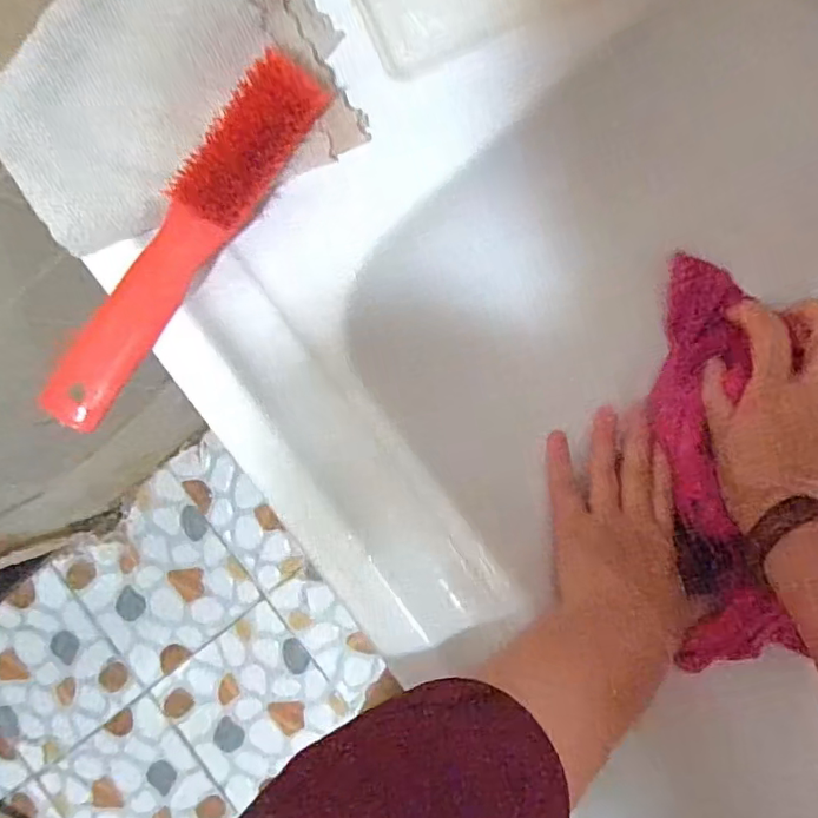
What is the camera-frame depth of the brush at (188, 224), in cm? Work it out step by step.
Opposite edges: (304, 65), (58, 422)
Physical span parallel to the image plane: about 22.1 cm
Apparent span = sqrt((304 - 58)^2 + (422 - 65)^2) = 434 px
Focal length: about 680 px
Depth = focal length * physical span / apparent span = 680 * 22.1 / 434 = 34.6 cm
